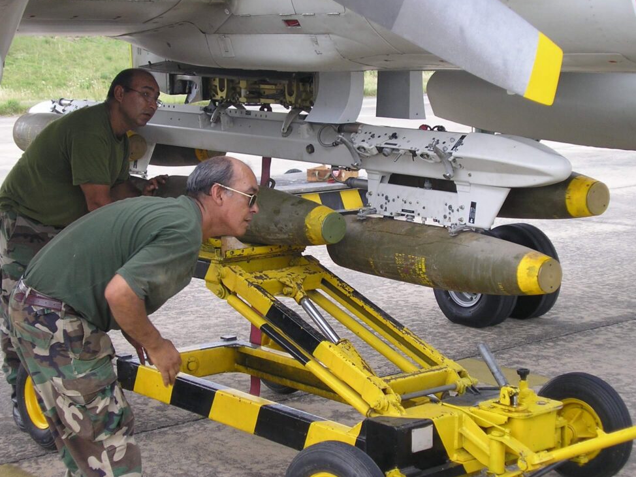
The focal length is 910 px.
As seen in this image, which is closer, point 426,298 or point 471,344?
point 471,344

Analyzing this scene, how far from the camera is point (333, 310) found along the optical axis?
4487mm

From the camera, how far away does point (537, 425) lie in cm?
353

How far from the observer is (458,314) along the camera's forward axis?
21.1 feet

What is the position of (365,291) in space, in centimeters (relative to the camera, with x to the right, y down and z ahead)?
(38, 42, 728)

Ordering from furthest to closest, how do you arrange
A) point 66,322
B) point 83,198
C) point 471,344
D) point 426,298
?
point 426,298 > point 471,344 > point 83,198 > point 66,322

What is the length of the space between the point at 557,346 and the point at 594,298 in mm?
1290

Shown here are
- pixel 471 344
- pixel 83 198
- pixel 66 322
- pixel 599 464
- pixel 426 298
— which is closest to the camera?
pixel 66 322

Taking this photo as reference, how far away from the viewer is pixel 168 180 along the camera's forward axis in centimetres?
498

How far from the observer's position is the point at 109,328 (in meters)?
3.10

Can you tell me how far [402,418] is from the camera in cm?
348

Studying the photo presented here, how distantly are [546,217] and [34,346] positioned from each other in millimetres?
2596

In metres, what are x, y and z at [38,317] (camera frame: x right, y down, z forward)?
(-0.93, 0.26, 3.02)

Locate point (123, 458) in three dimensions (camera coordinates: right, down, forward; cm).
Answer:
(-66, 74, 308)

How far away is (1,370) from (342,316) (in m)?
2.29

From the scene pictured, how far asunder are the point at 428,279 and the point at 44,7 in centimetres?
243

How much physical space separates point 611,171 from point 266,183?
9.73m

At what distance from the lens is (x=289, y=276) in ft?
14.7

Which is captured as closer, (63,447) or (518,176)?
(63,447)

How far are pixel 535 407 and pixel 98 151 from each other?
7.62 ft

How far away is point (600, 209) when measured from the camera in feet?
14.6

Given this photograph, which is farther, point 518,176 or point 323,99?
point 323,99

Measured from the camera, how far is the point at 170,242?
112 inches
